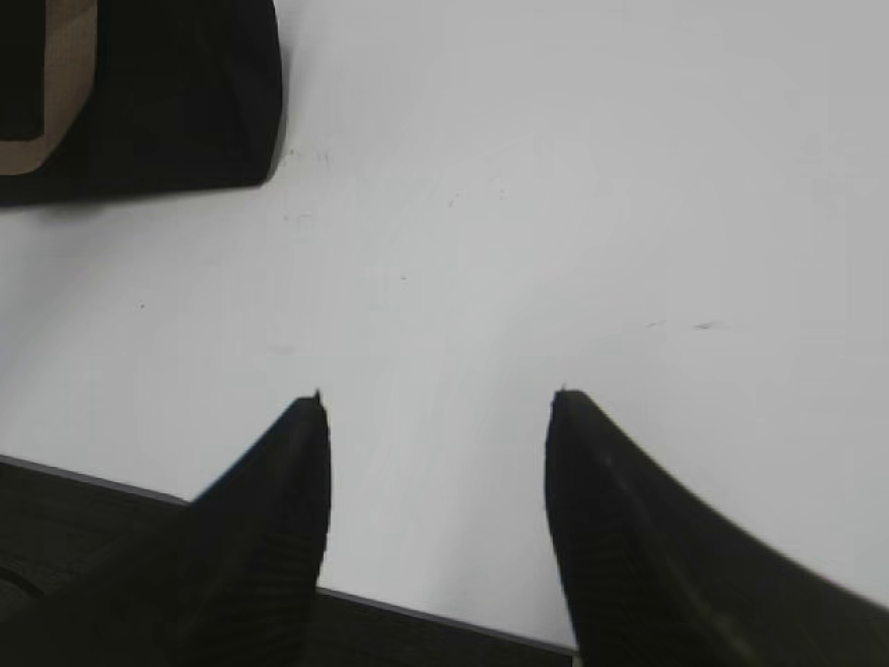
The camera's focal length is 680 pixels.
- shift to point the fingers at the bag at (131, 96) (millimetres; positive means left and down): (165, -23)
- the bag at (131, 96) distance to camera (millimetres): 379
